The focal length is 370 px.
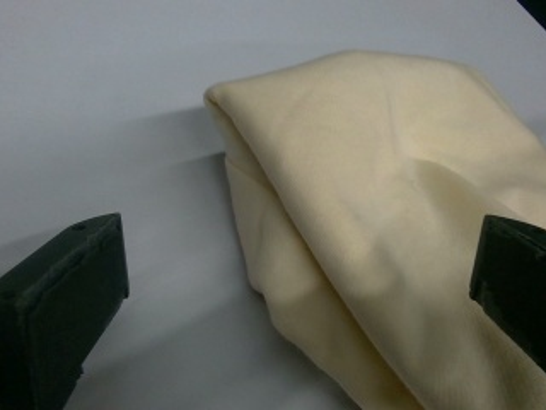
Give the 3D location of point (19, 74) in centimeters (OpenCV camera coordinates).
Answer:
(-9.0, -4.7, 12.9)

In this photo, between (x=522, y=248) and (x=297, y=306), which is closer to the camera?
(x=522, y=248)

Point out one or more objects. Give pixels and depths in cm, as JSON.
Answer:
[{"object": "bare pale lilac tabletop", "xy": [75, 128], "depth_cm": 12.8}]

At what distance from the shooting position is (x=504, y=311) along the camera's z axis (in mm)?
79

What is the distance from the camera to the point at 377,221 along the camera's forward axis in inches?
4.53

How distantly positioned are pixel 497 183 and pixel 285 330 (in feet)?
0.388

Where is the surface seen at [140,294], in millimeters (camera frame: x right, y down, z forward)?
(-40, 27, 111)

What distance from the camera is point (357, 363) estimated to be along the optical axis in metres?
0.102

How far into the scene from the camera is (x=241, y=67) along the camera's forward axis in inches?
7.07

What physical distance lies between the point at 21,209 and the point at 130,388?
2.42 inches

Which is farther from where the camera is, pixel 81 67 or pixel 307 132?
pixel 81 67

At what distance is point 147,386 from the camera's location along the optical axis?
0.100m

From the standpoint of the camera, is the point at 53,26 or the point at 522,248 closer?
the point at 522,248

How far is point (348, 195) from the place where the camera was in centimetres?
11.3

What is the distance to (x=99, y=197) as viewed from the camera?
120 mm

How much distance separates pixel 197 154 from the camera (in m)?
0.144

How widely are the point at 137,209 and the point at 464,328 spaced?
0.103 m

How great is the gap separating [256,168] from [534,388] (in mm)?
87
